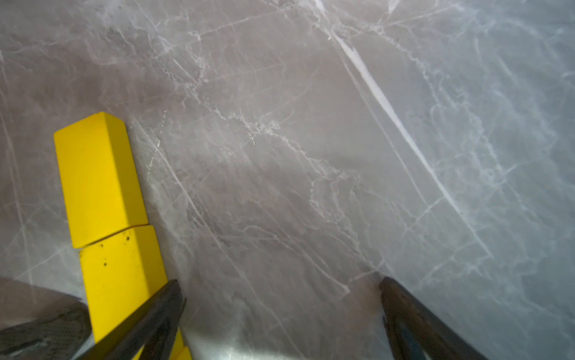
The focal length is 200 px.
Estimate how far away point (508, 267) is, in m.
0.097
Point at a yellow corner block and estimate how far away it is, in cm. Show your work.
Pixel: (100, 186)
Opposite edges: (83, 119), (110, 235)
Size in the image = sqrt((110 - 83)^2 + (235 - 119)^2) = 119 px
Physical size: about 6.1 cm
Depth = focal length * physical size / size in the image = 200 * 6.1 / 119 = 10.3 cm
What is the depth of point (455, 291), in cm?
9.7
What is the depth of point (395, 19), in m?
0.121
